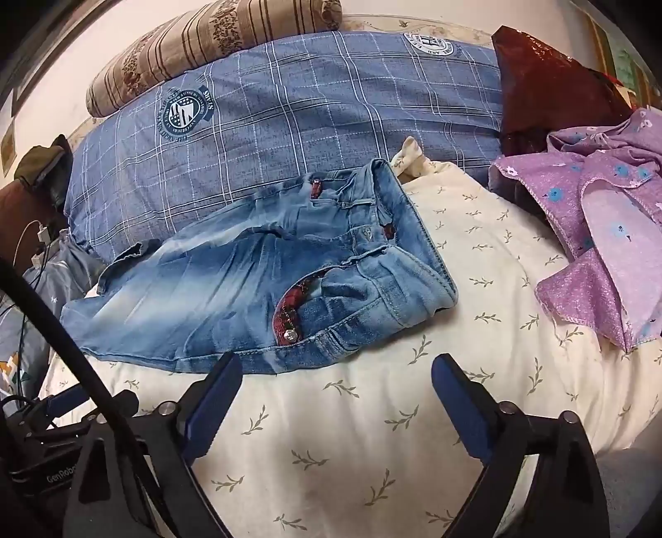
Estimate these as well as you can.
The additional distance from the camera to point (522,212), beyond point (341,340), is 10.9 cm.
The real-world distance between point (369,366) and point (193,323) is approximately 18.0 cm.
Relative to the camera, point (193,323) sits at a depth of 23.1 cm.
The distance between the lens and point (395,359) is 18.0 cm.
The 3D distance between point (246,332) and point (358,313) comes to 9.1 cm.
